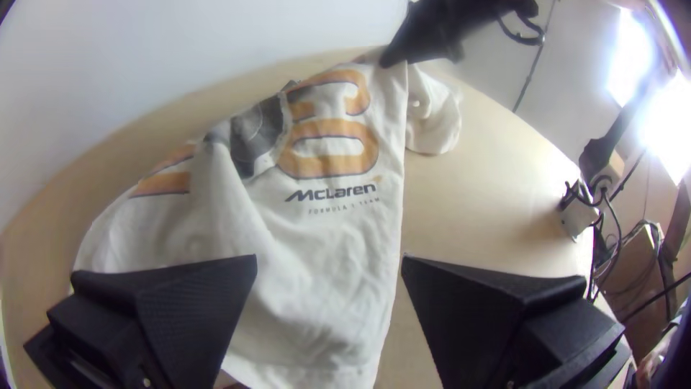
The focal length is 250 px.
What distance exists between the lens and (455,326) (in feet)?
0.21

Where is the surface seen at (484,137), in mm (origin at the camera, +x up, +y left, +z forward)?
(116, -291, 388)

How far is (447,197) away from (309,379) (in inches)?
9.89

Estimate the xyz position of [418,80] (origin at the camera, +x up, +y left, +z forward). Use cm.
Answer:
(15.6, -11.9, 28.5)

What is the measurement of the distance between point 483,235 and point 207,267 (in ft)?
0.94

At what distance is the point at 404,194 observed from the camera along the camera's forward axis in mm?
282

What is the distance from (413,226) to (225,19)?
60.2 centimetres

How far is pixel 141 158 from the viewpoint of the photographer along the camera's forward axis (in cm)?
29.9

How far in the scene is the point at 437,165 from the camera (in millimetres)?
321

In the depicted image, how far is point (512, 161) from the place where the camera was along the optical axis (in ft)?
1.16

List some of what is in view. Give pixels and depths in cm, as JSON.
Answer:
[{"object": "hem", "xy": [323, 372], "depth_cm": 14.8}, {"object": "sleeve", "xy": [434, 119], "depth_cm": 33.4}]

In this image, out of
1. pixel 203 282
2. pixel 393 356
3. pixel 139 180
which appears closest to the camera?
pixel 203 282

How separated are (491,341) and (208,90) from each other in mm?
546

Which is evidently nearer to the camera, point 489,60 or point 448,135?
point 448,135

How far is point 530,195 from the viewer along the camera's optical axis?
0.30 meters

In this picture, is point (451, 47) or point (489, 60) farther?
point (489, 60)

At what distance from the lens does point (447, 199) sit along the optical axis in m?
0.28

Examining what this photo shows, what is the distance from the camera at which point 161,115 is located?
1.226ft
